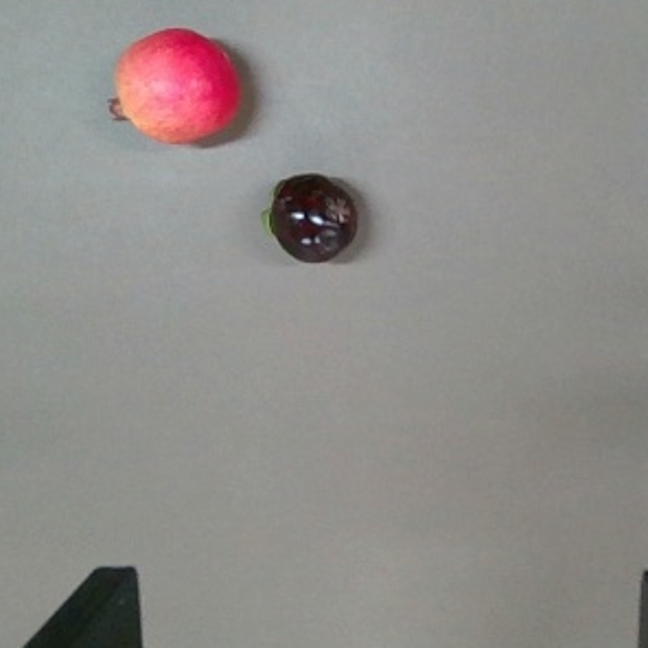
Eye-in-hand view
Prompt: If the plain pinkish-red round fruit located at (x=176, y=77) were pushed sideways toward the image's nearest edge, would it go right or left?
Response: left

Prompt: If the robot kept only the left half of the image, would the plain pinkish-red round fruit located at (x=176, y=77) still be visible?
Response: yes

